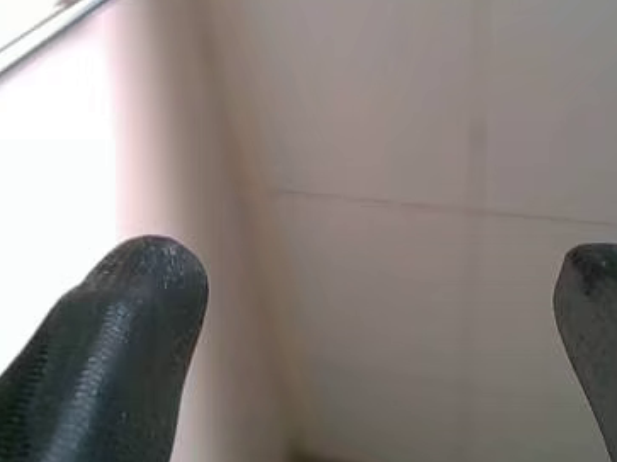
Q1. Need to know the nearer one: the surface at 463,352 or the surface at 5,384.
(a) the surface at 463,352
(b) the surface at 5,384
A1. b

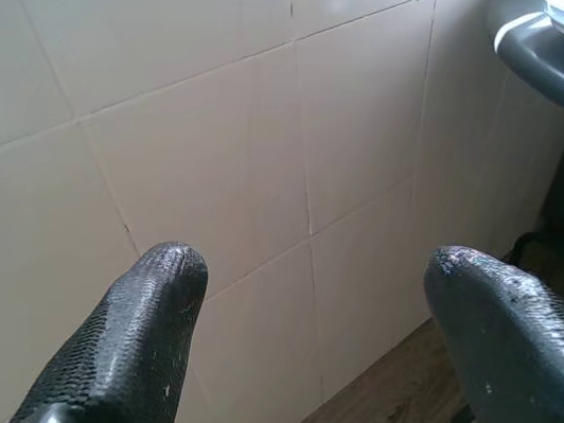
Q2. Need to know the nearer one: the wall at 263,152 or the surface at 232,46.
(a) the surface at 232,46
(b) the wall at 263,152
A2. a

